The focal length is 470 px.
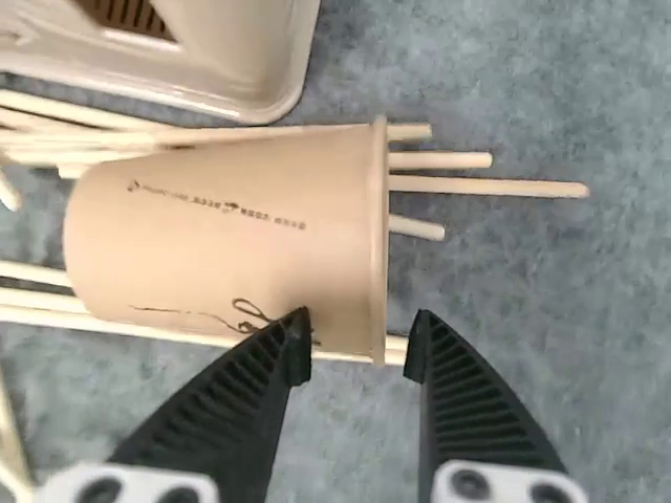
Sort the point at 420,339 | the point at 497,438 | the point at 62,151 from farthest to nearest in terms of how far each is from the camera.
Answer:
the point at 62,151, the point at 420,339, the point at 497,438

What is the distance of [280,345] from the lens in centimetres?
11.6

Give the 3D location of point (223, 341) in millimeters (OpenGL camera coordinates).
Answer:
(-40, -35, -179)

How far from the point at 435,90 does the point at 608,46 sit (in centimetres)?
7.3

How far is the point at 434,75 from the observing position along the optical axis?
0.613 ft

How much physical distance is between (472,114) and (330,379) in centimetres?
11.8

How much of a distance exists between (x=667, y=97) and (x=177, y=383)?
8.86 inches

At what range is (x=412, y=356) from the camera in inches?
4.91

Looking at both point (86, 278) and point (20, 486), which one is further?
point (20, 486)

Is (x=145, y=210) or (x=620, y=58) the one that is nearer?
(x=145, y=210)

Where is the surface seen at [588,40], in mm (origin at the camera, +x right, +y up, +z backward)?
(103, 83, -190)

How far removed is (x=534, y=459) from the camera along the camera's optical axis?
0.081 meters

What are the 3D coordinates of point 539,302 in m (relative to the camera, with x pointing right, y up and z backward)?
(0.083, -0.021, -0.188)

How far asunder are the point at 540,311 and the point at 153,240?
146 millimetres

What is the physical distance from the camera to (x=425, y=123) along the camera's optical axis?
0.612ft

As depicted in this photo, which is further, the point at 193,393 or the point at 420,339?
the point at 420,339

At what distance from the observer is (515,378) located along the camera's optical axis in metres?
0.189

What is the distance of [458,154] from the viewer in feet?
0.598

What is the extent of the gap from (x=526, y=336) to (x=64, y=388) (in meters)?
0.179

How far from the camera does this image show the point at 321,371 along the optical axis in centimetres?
18.5

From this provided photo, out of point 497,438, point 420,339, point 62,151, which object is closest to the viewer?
point 497,438

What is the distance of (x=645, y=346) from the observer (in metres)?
0.191

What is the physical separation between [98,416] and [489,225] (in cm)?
16.7
